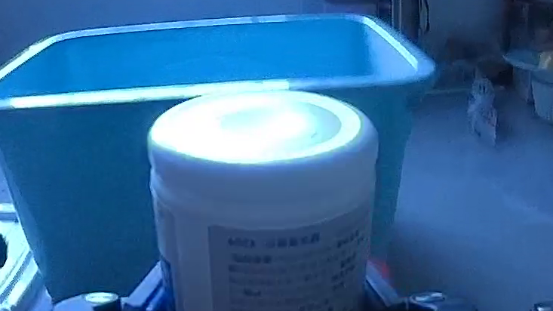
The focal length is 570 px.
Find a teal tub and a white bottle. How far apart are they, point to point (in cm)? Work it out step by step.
Teal tub: pixel (93, 146), depth: about 33.1 cm
White bottle: pixel (266, 237), depth: about 8.6 cm
Difference in the image plane: about 10.5 cm
Depth difference = 33.1 - 8.6 = 24.5 cm
Total distance = sqrt(difference in the image plane^2 + depth difference^2) = sqrt(10.5^2 + 24.5^2) = 26.7 cm
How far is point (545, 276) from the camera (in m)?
0.404
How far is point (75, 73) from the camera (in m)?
0.510
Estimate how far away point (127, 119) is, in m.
0.321
